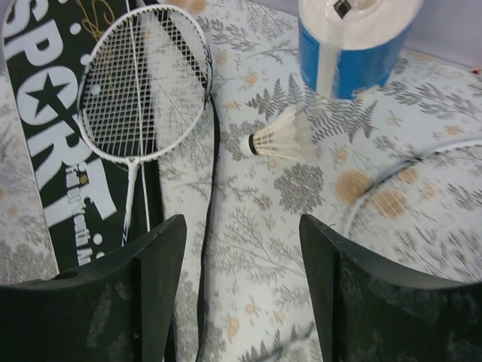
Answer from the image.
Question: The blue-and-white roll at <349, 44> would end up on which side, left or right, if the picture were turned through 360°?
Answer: right

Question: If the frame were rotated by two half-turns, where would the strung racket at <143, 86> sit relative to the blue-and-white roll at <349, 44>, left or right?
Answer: left

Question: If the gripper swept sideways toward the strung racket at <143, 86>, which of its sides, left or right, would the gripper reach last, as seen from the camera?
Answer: left

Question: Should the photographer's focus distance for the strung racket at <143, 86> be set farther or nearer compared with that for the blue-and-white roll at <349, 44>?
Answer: farther

